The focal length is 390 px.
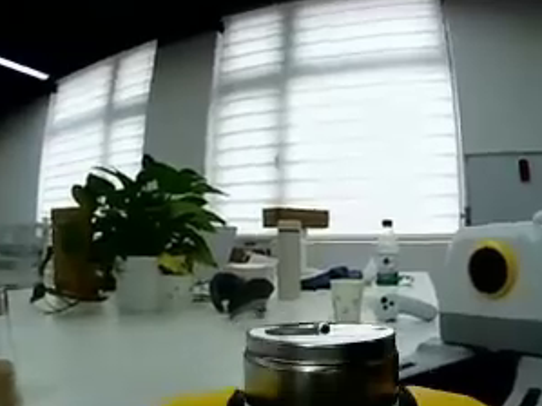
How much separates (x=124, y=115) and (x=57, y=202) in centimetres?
120.9

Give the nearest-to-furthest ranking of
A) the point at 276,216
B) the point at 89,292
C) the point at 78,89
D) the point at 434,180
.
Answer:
the point at 89,292
the point at 276,216
the point at 434,180
the point at 78,89

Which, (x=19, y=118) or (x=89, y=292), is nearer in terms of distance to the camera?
(x=89, y=292)

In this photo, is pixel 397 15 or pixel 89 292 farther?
pixel 397 15

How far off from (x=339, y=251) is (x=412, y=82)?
1.144 metres

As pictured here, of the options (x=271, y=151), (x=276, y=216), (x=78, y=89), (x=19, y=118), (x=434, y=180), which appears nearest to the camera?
(x=276, y=216)

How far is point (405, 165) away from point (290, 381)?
2222mm

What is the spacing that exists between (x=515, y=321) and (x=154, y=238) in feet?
2.600

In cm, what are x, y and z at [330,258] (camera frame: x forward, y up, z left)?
(224.4, -33.0, -35.5)

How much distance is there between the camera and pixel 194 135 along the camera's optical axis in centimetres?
276.7

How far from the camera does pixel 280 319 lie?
0.775m

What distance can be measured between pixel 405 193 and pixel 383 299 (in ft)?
5.007

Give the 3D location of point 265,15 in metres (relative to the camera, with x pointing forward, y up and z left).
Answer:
(2.682, 1.436, 0.080)

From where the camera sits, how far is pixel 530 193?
5.447ft

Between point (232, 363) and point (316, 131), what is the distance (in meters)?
2.068

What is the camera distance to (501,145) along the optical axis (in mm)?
1844

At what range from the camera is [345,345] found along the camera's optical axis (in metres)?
0.087

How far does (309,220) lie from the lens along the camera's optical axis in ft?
5.956

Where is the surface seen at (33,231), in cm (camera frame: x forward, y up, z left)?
(210.8, -15.4, 154.0)

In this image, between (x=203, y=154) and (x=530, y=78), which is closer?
(x=530, y=78)

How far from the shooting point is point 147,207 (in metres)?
0.816

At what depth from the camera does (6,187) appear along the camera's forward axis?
3.999m

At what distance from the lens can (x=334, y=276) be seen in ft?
3.893
